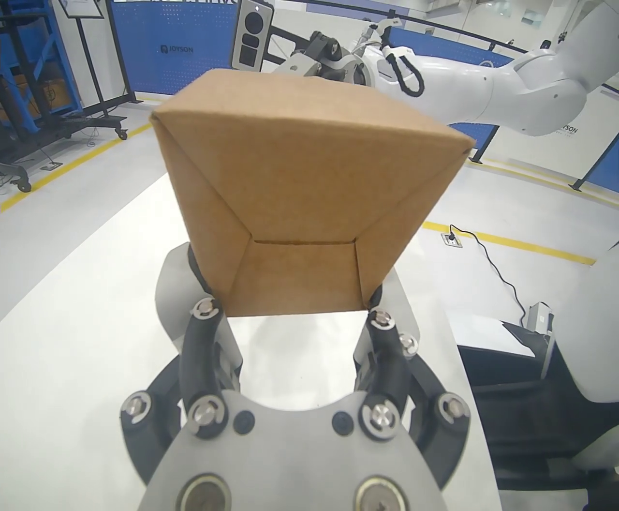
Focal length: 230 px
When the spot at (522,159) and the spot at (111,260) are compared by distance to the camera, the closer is the spot at (111,260).
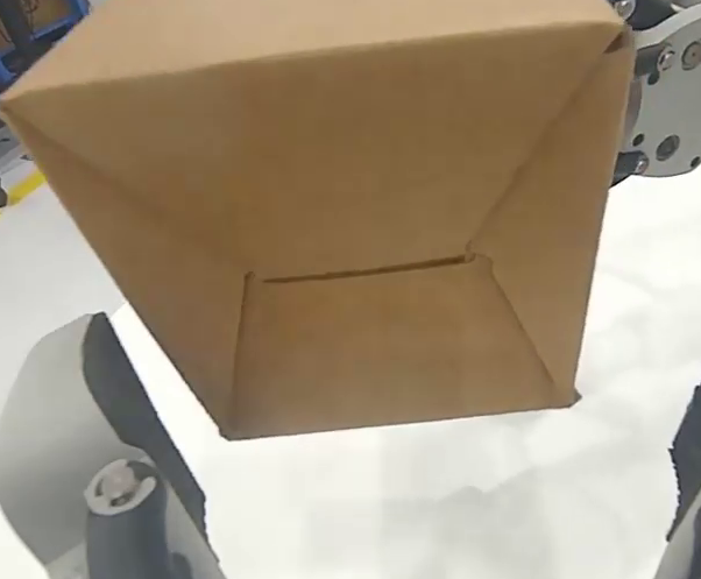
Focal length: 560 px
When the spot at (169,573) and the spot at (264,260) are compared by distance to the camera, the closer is the spot at (169,573).
